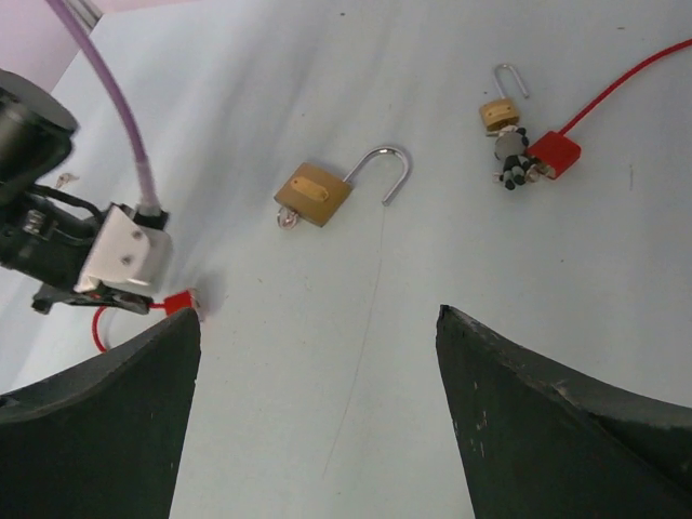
Prompt: How far to the side of the end effector does the brass padlock at (314, 193) lie?
Response: It's 0.2 in left.

Prompt: how far do I still have to push forward to be even with the brass padlock at (314, 193)
Response: Roughly 10.5 in ahead of the tips.

